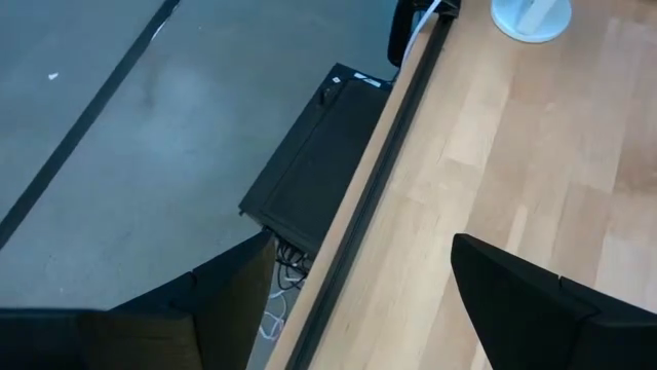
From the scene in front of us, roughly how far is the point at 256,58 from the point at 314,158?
3.022ft

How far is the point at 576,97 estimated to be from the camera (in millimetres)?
417

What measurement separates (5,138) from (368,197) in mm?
1779

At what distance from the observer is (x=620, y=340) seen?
1.99 inches

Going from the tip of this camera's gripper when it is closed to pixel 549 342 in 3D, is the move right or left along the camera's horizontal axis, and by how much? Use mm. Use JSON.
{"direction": "right", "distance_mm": 33}

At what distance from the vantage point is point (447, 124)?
409mm

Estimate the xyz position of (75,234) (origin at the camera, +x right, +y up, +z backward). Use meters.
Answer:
(-0.980, -0.178, -1.258)

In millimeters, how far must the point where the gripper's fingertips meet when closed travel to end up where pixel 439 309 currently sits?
275

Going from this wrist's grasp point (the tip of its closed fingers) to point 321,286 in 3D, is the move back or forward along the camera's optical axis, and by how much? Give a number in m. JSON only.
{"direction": "forward", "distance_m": 0.231}

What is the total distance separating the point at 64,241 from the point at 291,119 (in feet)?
3.241

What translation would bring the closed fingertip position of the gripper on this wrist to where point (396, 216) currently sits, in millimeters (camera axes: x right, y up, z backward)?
(63, -12, -265)

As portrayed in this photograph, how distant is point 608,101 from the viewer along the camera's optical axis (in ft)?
1.357

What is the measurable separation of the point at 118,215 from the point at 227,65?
773mm

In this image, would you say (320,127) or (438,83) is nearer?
(438,83)

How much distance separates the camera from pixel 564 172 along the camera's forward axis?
38.6 cm

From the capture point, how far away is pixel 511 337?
3.00 inches

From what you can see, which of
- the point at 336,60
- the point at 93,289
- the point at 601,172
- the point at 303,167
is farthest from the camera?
the point at 336,60

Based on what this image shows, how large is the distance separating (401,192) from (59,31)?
1.976m

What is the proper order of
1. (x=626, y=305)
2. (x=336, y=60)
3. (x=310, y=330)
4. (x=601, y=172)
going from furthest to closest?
1. (x=336, y=60)
2. (x=601, y=172)
3. (x=310, y=330)
4. (x=626, y=305)

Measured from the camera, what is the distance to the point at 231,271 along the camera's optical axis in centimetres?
7.5

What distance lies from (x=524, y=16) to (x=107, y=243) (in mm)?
1432

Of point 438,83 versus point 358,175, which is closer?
point 358,175

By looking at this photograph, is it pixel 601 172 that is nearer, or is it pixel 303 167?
pixel 601 172

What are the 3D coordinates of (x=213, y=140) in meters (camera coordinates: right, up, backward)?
(-0.486, 0.197, -1.362)

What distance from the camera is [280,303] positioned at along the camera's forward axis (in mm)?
1132

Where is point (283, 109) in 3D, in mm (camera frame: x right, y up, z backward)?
(-200, 331, -1396)

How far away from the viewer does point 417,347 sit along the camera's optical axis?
0.331m
